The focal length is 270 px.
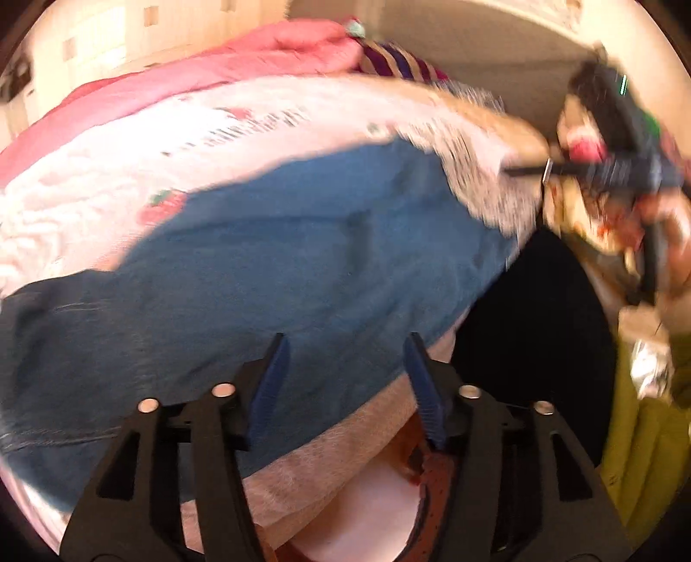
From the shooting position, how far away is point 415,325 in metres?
0.160

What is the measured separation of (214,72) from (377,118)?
529 millimetres

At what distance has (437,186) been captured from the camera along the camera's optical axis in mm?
246

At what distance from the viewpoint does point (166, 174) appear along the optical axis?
0.252m

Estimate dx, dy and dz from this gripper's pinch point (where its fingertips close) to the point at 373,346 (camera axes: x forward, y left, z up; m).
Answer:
(0.015, -0.016, -0.005)

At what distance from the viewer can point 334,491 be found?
0.130 metres

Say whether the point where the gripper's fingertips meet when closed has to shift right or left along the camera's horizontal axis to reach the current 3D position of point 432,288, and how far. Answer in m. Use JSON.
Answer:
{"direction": "right", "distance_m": 0.062}

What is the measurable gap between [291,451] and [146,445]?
0.096 m

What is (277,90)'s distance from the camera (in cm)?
48.2

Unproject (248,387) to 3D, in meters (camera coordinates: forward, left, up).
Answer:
(0.079, 0.032, -0.037)

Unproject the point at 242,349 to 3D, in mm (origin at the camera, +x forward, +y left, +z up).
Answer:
(130, 54, -39)

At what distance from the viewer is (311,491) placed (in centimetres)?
12.0

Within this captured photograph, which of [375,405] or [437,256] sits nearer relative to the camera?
[375,405]

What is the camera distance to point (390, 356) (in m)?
0.145

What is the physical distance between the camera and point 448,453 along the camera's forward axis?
0.200ft

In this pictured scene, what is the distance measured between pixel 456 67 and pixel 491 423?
4.811 feet

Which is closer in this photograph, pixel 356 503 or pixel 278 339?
pixel 278 339

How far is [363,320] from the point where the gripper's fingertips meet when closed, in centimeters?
2.7

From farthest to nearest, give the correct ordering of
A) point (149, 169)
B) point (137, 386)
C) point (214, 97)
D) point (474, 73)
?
1. point (474, 73)
2. point (214, 97)
3. point (149, 169)
4. point (137, 386)

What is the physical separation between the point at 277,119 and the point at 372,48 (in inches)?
39.85

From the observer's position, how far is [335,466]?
0.426ft

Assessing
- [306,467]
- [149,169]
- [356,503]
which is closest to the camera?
[306,467]

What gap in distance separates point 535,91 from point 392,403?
1.481 m

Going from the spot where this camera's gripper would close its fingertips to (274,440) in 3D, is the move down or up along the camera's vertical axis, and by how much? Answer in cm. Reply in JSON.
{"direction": "down", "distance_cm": 4.6}

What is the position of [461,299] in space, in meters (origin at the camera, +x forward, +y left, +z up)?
(0.186, -0.087, -0.018)

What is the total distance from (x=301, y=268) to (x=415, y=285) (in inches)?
3.04

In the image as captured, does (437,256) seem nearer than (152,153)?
Yes
